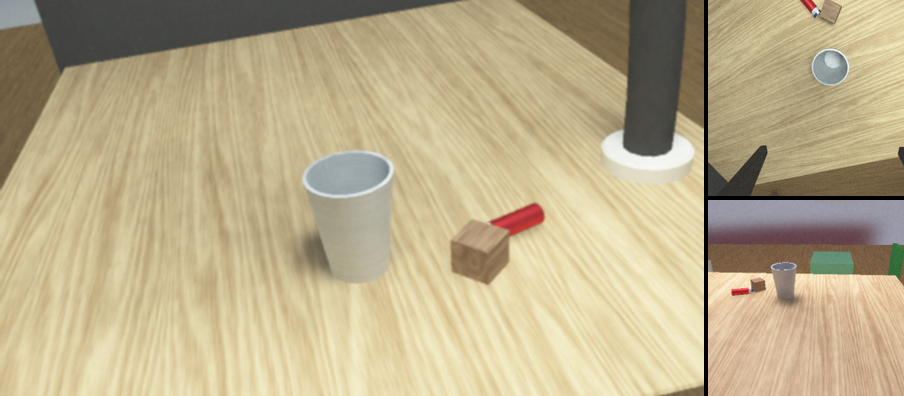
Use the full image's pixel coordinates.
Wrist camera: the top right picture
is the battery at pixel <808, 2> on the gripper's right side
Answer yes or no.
no
